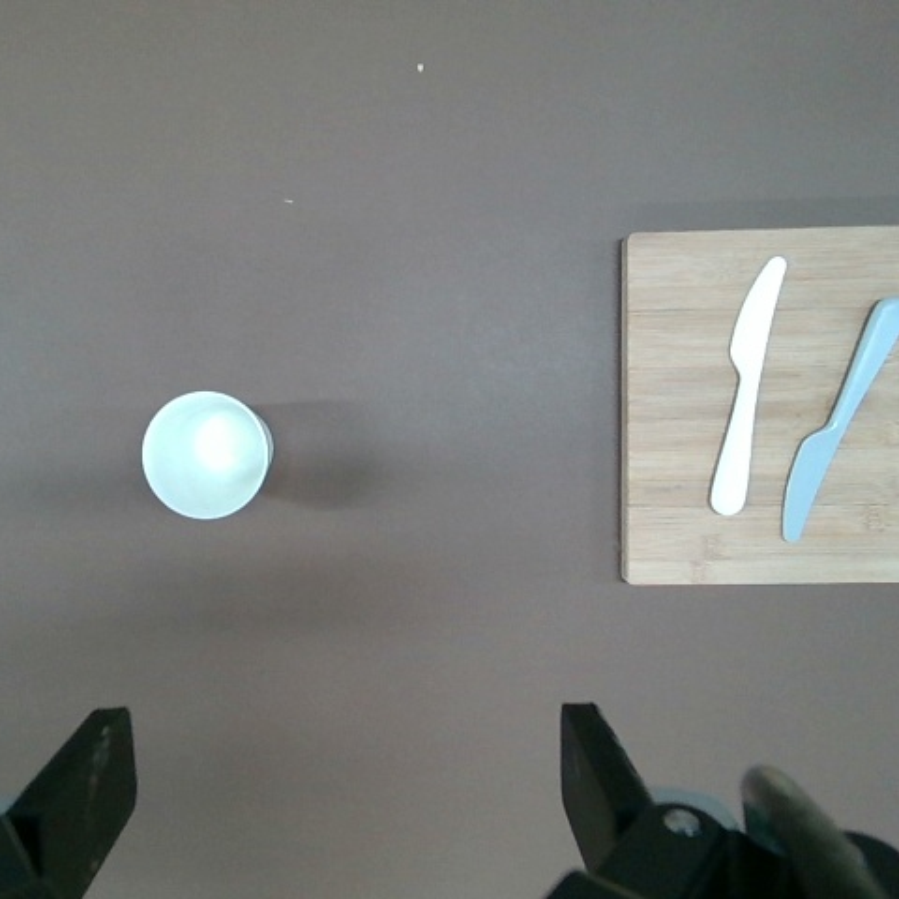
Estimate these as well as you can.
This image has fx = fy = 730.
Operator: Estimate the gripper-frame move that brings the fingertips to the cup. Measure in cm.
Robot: Left: 11.6 centimeters, up: 2.2 centimeters and forward: 35.1 centimeters.
